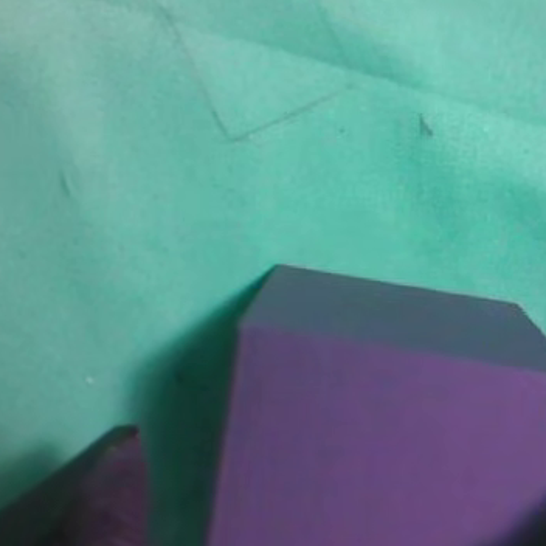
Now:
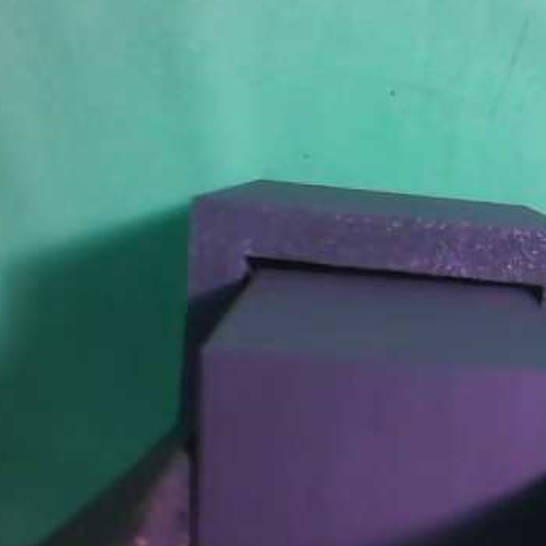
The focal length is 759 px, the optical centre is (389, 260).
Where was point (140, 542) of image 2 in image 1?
on the gripper
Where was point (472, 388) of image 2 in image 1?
moved
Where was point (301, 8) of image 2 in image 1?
out of view
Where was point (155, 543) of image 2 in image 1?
on the gripper
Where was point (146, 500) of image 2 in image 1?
on the gripper
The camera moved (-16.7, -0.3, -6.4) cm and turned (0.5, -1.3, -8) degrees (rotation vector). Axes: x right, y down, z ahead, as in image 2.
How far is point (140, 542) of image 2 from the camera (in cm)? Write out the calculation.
In image 1: it moves with the camera, so can't triangulate
Depth: about 8.6 cm
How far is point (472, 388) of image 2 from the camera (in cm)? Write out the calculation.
In image 1: it moved, so can't triangulate
Depth: about 10.3 cm
